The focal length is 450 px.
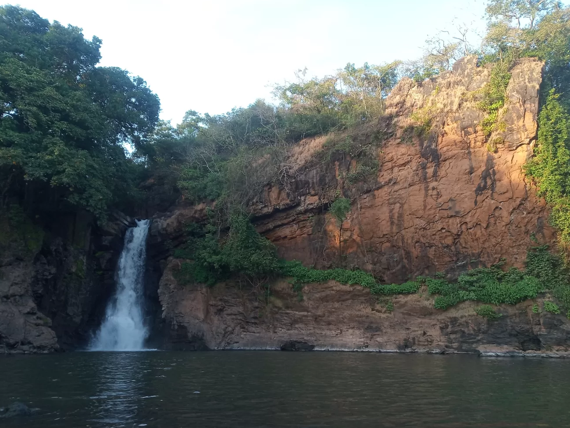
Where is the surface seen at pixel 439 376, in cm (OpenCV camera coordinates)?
(423, 443, 1222)

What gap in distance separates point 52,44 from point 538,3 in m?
29.6

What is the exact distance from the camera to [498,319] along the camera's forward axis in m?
20.7

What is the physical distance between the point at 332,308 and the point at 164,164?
18.3m

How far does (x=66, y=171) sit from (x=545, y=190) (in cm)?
2370

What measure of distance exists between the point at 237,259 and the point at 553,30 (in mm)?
21532

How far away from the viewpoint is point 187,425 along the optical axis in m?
6.91

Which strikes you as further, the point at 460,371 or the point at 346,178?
the point at 346,178

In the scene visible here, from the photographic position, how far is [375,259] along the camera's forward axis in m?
25.4

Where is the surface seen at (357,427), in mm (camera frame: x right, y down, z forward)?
(1102, 3243, 6780)

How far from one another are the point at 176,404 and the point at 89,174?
18.9 m

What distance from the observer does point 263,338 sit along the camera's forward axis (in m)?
24.4

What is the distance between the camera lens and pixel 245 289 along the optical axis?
1026 inches

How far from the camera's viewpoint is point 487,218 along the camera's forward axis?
23.2 meters

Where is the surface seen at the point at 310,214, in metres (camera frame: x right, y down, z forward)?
(1.54, 0.03, 27.28)

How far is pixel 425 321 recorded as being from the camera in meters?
22.1

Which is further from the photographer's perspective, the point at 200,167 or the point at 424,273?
the point at 200,167

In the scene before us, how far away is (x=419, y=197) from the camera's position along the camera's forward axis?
81.5 feet

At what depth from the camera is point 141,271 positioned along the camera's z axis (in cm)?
2805

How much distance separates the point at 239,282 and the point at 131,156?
56.7 feet

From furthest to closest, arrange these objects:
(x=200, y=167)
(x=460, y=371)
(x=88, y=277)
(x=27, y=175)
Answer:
(x=200, y=167) → (x=88, y=277) → (x=27, y=175) → (x=460, y=371)

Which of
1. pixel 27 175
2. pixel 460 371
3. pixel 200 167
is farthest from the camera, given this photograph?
pixel 200 167
